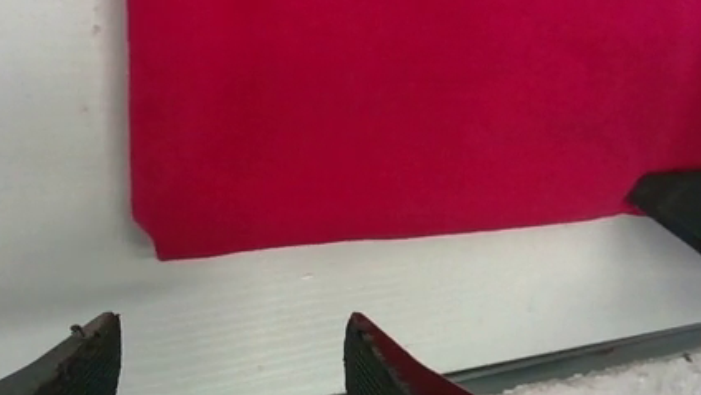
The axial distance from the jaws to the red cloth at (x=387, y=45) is 10.0 cm.
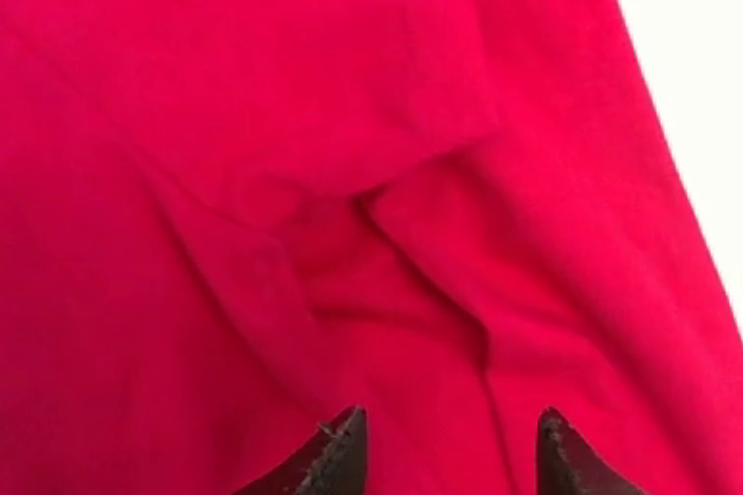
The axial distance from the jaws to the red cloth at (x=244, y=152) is 7.2 cm.
